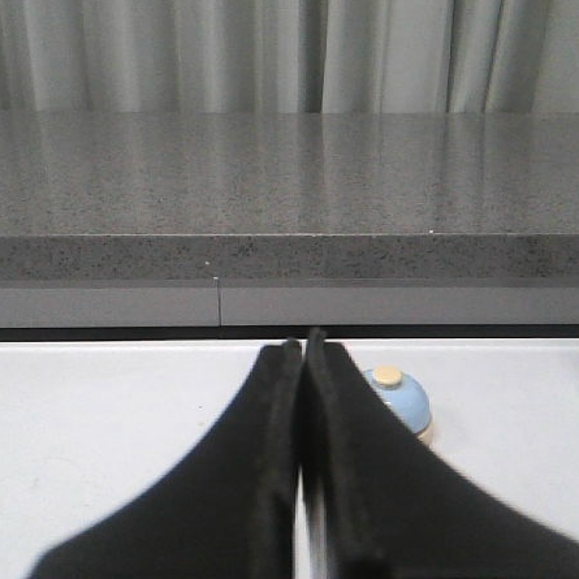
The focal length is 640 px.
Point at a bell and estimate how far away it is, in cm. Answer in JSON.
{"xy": [401, 400], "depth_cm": 40.7}
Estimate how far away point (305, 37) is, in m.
1.052
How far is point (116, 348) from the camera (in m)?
0.535
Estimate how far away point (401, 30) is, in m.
1.046
